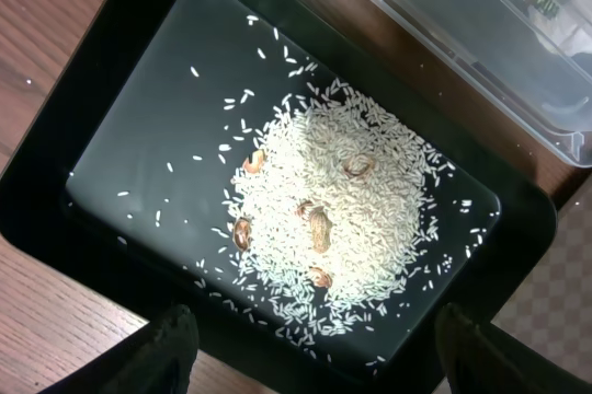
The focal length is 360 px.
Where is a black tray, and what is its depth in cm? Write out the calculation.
Position in the image: (161, 126)
Edge pixels: (66, 71), (485, 318)
Size in pixels = √((485 − 66)² + (318 − 71)²) = 486 px
Actual size ≈ 27.1 cm
Distance from the camera = focal length × actual size ÷ size in pixels = 360 × 27.1 ÷ 486 = 20.1 cm
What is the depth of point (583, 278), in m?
0.258
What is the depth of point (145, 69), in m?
0.208
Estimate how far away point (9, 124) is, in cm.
21.1
